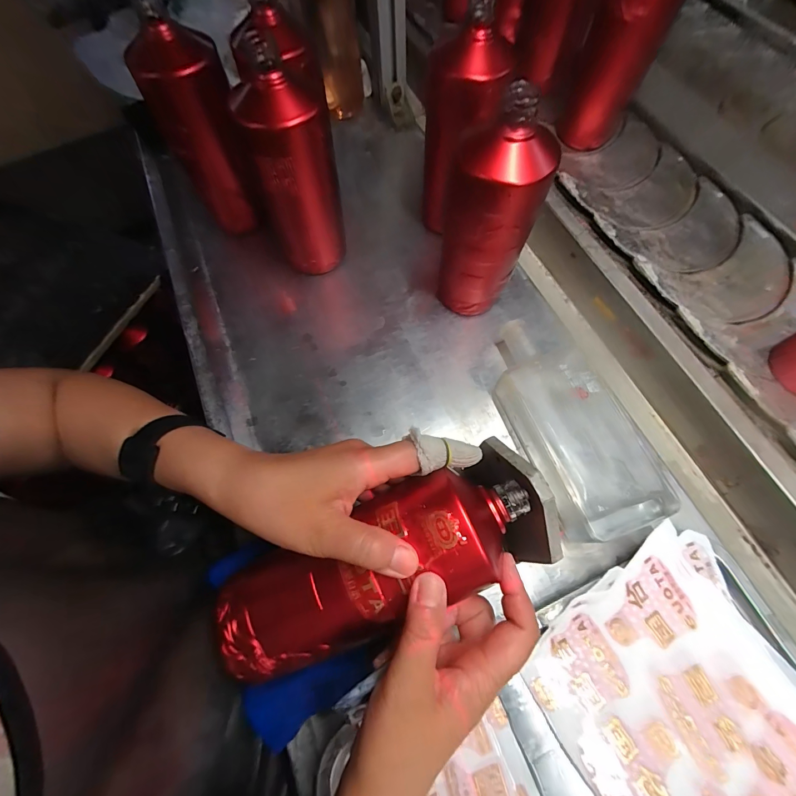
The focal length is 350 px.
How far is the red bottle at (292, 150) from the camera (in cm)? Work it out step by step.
Opposite edges: (246, 28), (331, 271)
Actual span ≈ 27.5 cm
Apparent span = sqrt((331 - 246)^2 + (271 - 28)^2) = 257 px
Distance from the camera = focal length * actual span / apparent span = 350 * 27.5 / 257 = 37.5 cm
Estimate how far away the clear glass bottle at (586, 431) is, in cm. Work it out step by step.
Opposite edges: (515, 320), (631, 533)
Actual span ≈ 24.4 cm
Apparent span = sqrt((631 - 515)^2 + (533 - 320)^2) = 243 px
Distance from the camera = focal length * actual span / apparent span = 350 * 24.4 / 243 = 35.1 cm
